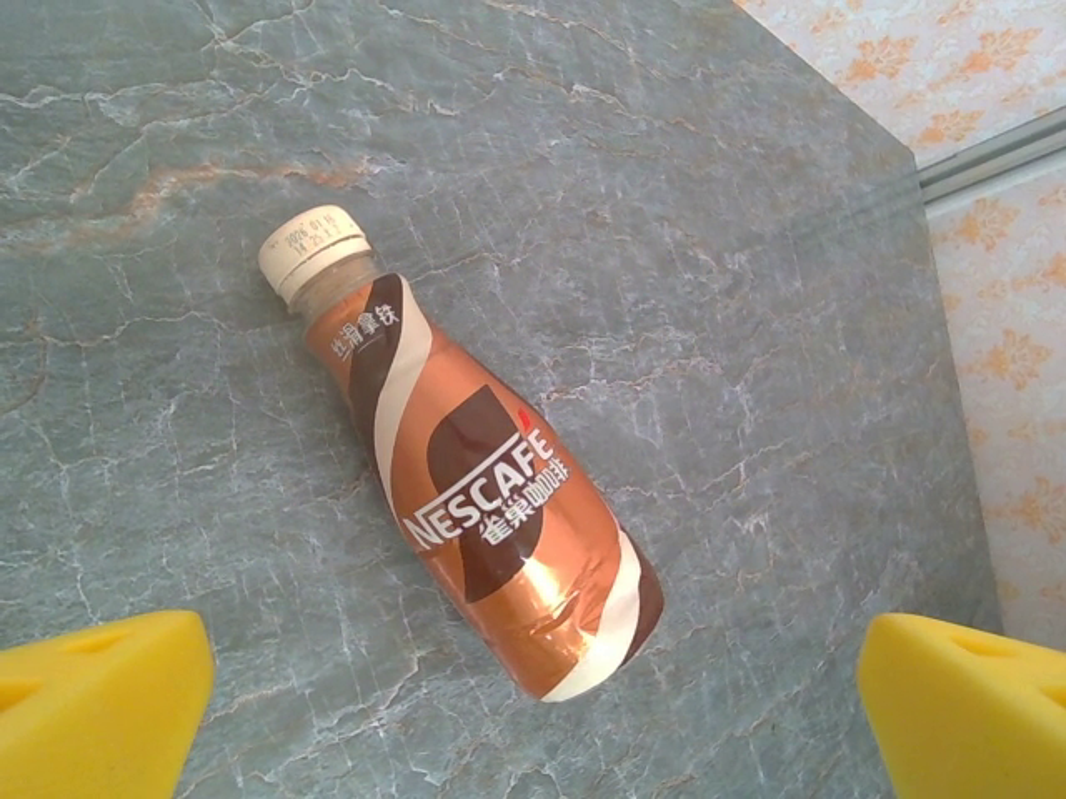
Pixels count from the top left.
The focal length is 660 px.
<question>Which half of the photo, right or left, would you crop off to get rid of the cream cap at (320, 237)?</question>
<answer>Left</answer>
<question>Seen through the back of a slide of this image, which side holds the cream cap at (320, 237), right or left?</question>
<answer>Right</answer>
